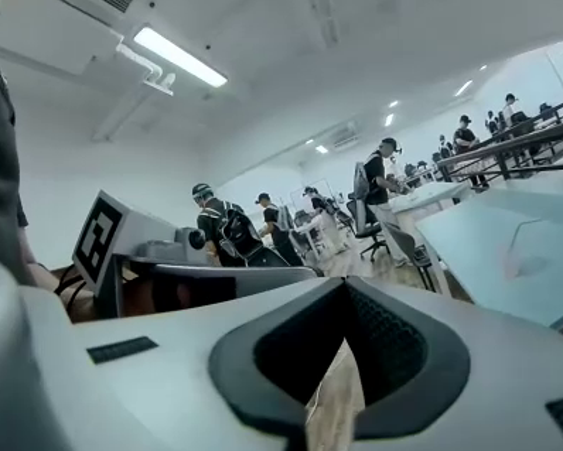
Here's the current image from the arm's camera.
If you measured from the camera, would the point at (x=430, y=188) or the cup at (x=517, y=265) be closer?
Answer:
the cup at (x=517, y=265)
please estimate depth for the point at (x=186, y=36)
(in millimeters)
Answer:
around 1872 mm
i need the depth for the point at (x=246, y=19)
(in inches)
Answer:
around 72.8 in
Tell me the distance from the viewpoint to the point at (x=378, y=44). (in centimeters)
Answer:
around 229.9 cm
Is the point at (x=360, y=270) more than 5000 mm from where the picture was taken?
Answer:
no
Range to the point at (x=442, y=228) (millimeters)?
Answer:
around 984 mm
